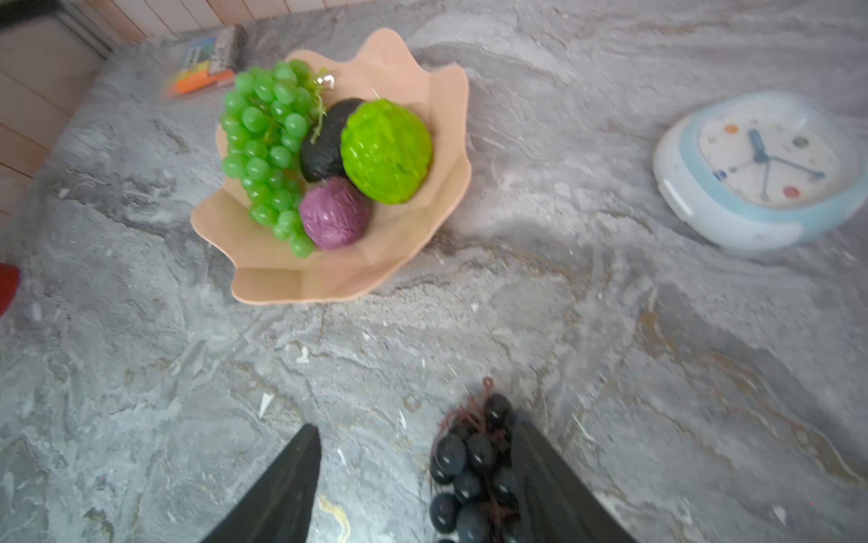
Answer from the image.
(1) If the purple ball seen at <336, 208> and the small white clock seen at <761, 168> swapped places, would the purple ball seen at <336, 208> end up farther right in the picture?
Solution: yes
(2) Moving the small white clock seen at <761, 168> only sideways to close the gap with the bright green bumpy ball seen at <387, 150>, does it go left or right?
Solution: left
